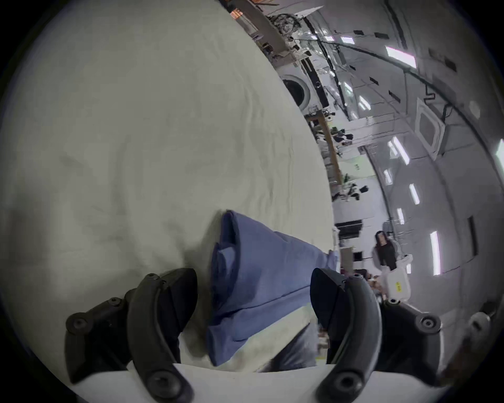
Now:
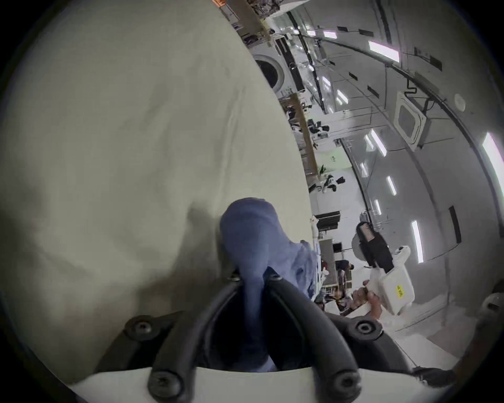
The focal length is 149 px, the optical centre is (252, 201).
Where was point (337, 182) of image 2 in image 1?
[360, 190]
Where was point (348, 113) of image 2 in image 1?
[371, 119]
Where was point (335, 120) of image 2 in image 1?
[358, 127]
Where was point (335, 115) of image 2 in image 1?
[358, 122]
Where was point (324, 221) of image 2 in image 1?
[346, 230]
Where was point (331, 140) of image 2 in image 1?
[355, 147]
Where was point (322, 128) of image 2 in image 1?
[346, 136]
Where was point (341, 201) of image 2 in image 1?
[364, 210]
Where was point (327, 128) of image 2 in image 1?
[351, 136]
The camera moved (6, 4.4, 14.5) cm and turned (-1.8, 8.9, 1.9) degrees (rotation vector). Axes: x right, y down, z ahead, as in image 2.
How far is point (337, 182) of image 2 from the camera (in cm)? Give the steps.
Match in image 1: (360, 190)
Lens distortion: too large to triangulate
Depth ≈ 387.1 cm
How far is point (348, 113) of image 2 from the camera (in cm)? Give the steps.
Match in image 1: (371, 119)
Lens distortion: too large to triangulate
Depth ≈ 516.4 cm
